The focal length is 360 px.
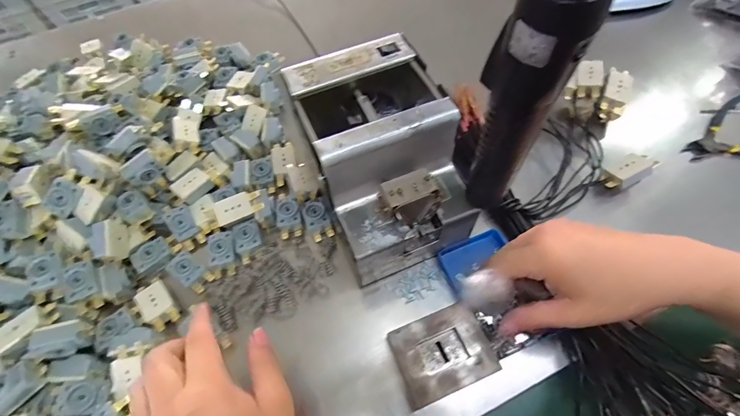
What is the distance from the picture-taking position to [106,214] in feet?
1.26

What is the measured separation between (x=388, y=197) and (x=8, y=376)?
0.36 metres

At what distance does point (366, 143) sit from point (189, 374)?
209 millimetres

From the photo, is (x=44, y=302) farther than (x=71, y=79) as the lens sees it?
No

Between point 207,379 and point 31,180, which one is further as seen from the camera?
point 31,180

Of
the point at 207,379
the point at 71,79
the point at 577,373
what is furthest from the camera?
the point at 71,79

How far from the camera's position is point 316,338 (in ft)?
1.17

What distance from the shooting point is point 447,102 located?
29.4 centimetres

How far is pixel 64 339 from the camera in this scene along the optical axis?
0.32 metres

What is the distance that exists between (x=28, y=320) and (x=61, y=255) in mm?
66

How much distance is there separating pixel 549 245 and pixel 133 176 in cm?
41.4

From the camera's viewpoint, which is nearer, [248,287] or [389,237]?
[389,237]

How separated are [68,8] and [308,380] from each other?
218.6 centimetres

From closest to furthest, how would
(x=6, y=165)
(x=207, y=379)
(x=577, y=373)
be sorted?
(x=207, y=379) → (x=577, y=373) → (x=6, y=165)

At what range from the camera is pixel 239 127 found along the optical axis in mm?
467

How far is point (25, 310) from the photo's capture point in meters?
0.34

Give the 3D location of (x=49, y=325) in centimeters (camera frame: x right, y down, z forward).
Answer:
(-29.5, 10.8, 32.8)

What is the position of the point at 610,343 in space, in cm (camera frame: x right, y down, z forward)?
(20.5, 11.6, 30.4)

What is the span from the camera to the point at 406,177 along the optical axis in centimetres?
30.5

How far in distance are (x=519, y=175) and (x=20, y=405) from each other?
566 mm

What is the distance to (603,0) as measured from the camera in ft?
0.47

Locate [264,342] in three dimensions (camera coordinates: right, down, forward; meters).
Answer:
(-0.085, 0.108, 0.287)

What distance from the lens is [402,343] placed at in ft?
1.03
